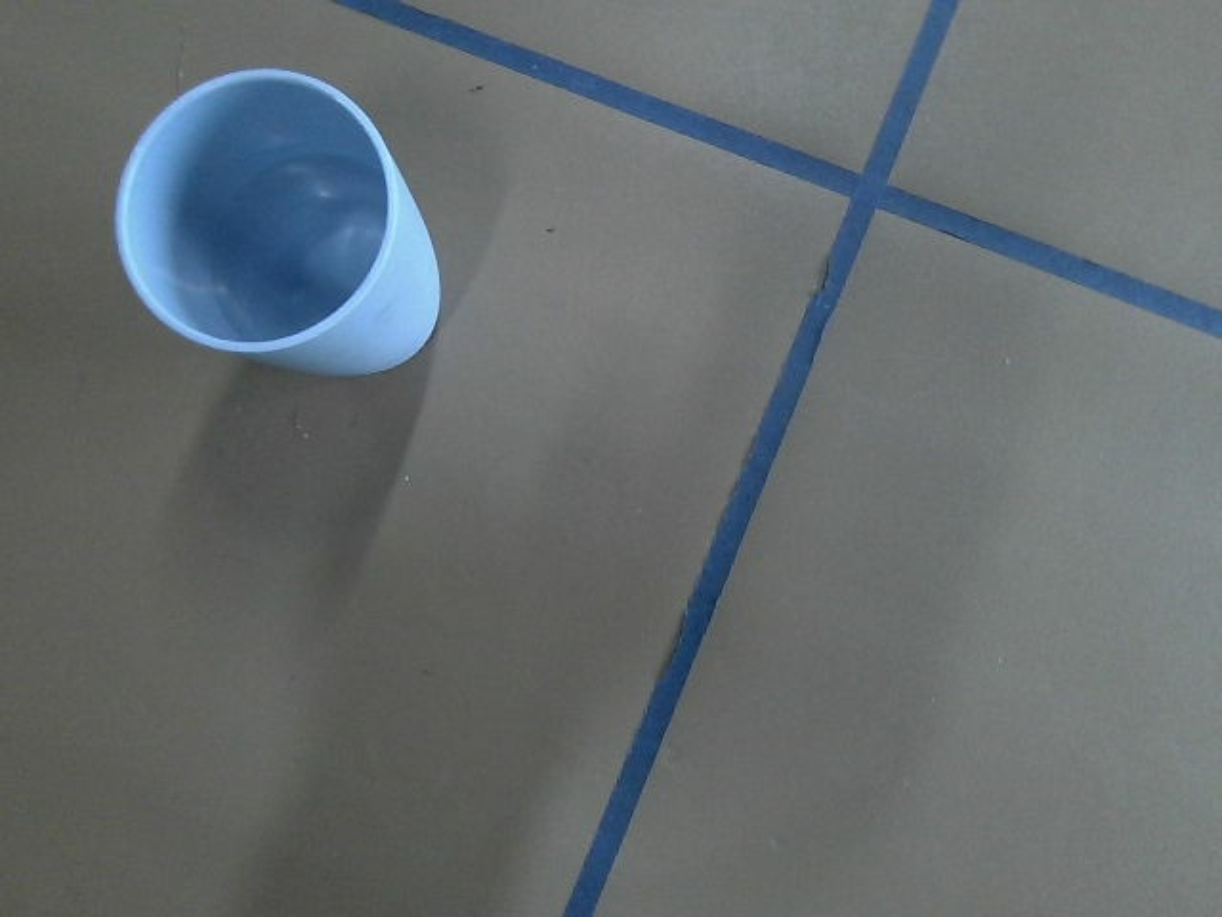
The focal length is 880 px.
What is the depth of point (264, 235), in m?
0.31
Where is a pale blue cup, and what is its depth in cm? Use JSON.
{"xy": [270, 224], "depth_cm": 31.0}
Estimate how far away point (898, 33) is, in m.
0.35
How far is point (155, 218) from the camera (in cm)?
25.8
